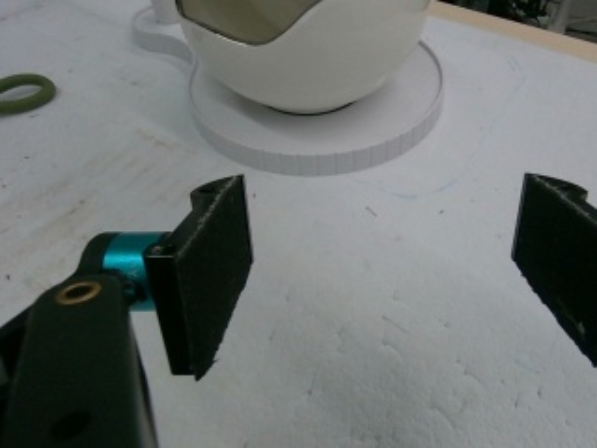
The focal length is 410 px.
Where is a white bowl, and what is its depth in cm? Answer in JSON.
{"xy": [305, 55], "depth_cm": 18.2}
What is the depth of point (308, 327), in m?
0.168
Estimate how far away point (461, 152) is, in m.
0.237
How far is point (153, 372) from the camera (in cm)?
15.6
